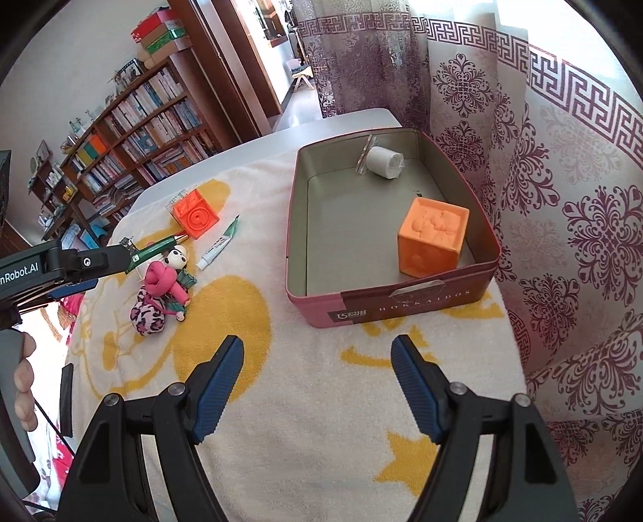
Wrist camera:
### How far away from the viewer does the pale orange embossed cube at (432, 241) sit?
17.7 cm

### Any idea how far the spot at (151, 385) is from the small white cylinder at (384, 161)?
41.1 cm

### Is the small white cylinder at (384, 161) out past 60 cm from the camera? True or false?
false

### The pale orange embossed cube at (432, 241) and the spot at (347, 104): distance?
49.1 cm

